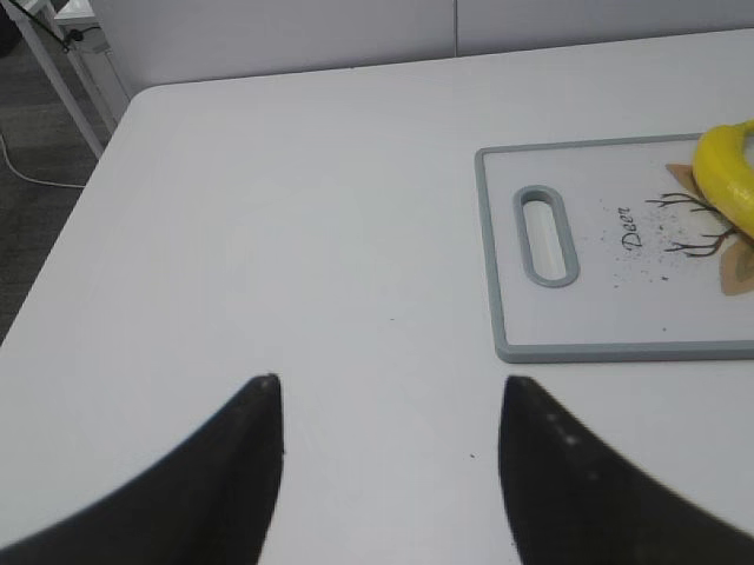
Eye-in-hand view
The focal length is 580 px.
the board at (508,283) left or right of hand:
Right
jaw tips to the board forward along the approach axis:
0.302 meters
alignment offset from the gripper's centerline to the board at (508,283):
Right by 0.092 meters, down by 0.093 meters
